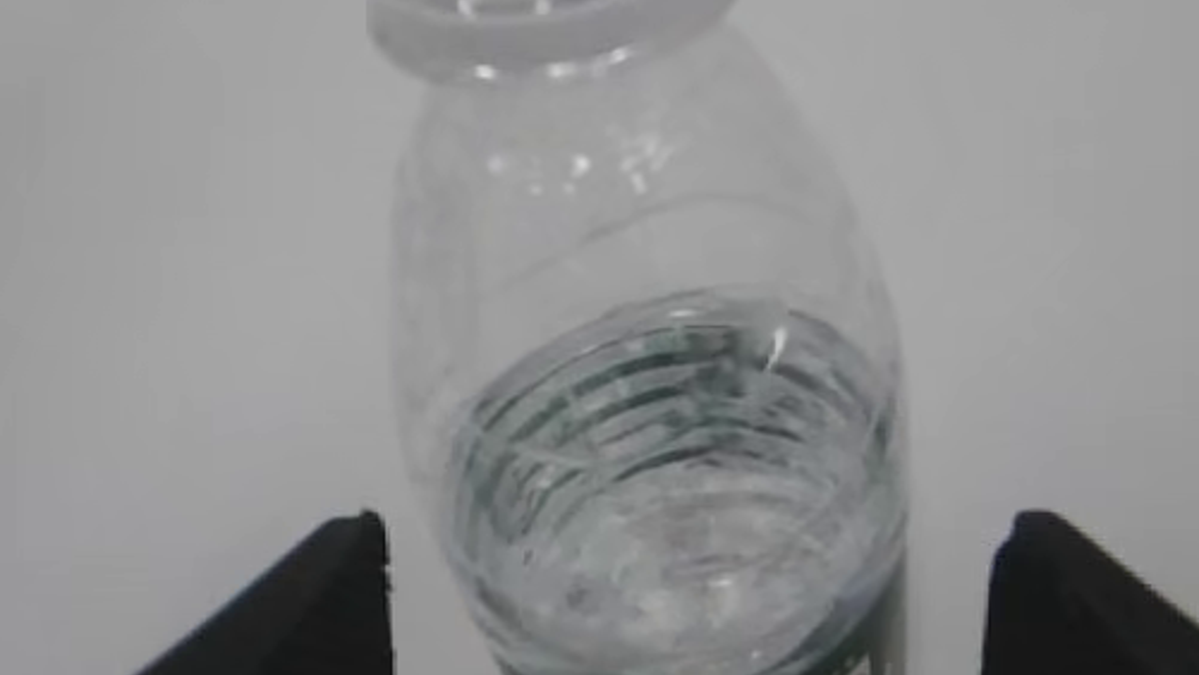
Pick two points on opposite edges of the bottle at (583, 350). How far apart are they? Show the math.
Physical size ≈ 12.6 cm
Edges: (395, 368), (893, 321)
Apparent size = √((893 - 395)² + (368 - 321)²) = 500 px
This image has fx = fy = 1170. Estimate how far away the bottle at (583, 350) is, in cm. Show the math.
Depth = focal length × physical size / apparent size = 1170 × 12.6 / 500 = 29.5 cm
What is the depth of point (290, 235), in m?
0.347
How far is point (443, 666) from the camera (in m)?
0.233
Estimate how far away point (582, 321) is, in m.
0.301
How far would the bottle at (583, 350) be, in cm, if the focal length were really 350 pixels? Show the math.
Depth = focal length × physical size / apparent size = 350 × 12.6 / 500 = 8.8 cm
